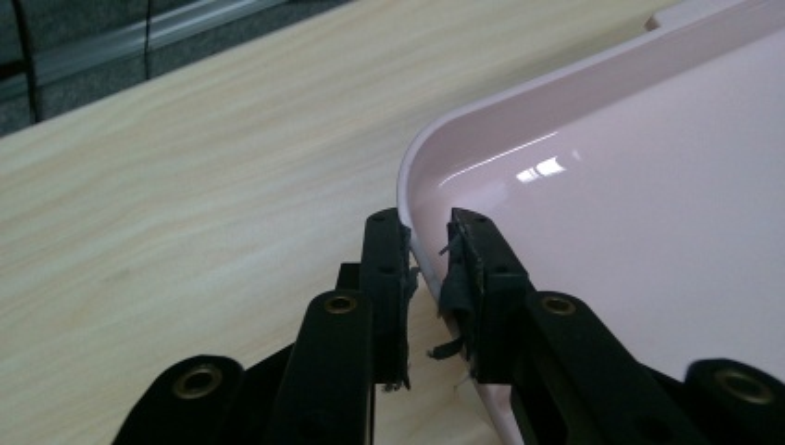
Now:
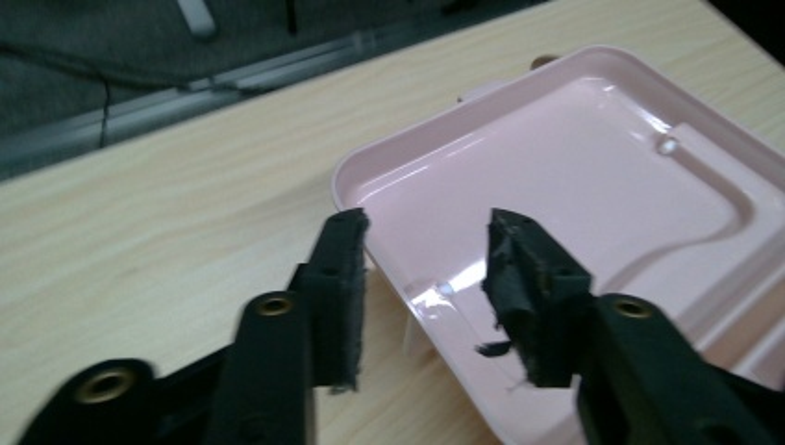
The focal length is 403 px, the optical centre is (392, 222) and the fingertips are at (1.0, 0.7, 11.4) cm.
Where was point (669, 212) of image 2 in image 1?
out of view
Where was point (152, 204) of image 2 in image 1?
[149, 183]
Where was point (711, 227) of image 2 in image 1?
out of view
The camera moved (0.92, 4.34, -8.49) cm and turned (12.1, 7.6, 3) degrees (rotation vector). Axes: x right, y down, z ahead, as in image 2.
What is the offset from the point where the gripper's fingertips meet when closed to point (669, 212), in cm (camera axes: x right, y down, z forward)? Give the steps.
Match in image 1: out of view, so can't triangulate
Estimated depth ≈ 24.8 cm
Right of the camera ≈ 17.2 cm
Down from the camera ≈ -0.7 cm
Offset = (right, down, depth) − fingertips = (17.2, -0.7, 24.8) − (1.0, 0.7, 11.4) = (16.2, -1.4, 13.4) cm
Between the fingers? no
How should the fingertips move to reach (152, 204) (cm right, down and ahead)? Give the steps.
Match in image 1: (149, 183)
Lens distortion: small
Without the rotation = (149, 183) rotated by (-12.1, -7.6, -3) degrees = (68, 285)
Parallax in x = 68 − 152 = -84 px
Pixels from centre = 68 − 392 = -324 px
Depth = (focal length × move right − pixels from centre × move ahead) ÷ parallax = (403 × 0.92 − (-324) × (-8.49)) ÷ (-84) = (370.76 − 2750.76) ÷ (-84) = -2380 ÷ (-84) = 28.3 cm
Right of the camera ≈ -17.0 cm
Down from the camera ≈ -1.3 cm
Offset = (right, down, depth) − fingertips = (-17.0, -1.3, 28.3) − (1.0, 0.7, 11.4) = (-18.0, -2.0, 16.9) cm
Between the fingers? no
